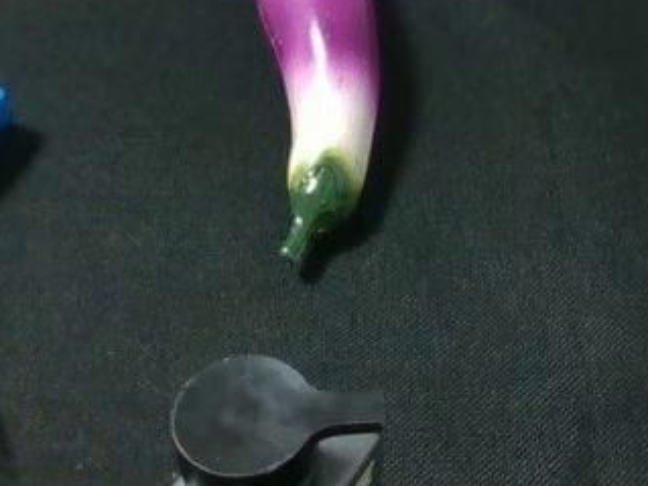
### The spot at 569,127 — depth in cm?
Approximately 52.3 centimeters

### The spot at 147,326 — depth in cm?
Approximately 46.3 centimeters

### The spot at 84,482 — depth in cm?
Approximately 42.3 centimeters

